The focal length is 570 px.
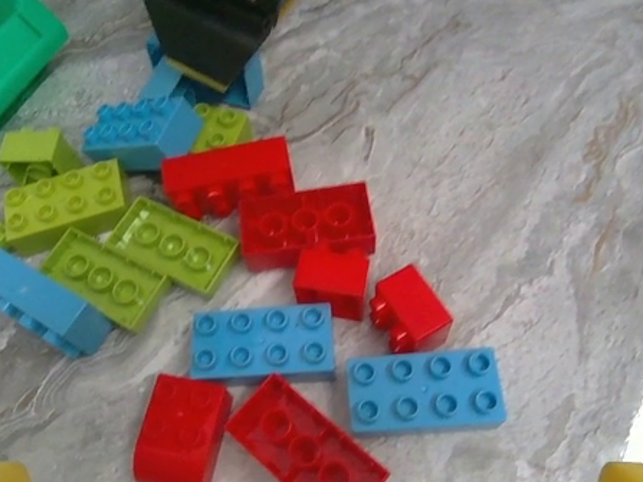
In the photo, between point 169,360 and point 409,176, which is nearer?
point 169,360

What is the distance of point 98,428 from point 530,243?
226 mm

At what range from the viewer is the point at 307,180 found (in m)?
0.311

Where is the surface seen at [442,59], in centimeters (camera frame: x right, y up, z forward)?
(7.1, 10.7, 34.5)

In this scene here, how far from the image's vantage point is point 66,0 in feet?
1.304

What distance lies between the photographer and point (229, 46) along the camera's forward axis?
0.271 meters

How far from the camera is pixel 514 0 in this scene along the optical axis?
1.194 ft

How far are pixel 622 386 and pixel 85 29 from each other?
0.381 m

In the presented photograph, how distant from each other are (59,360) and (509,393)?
0.215m

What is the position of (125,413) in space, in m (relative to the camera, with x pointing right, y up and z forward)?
(-0.092, -0.081, 0.256)

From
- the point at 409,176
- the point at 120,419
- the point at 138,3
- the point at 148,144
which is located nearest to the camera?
the point at 120,419

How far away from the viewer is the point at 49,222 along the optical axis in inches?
11.31

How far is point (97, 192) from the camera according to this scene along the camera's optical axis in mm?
290

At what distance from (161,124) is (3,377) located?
148mm

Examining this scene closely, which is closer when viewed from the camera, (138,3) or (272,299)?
(272,299)

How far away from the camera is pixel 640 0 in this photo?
356 millimetres

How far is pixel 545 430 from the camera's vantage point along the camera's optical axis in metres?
0.240
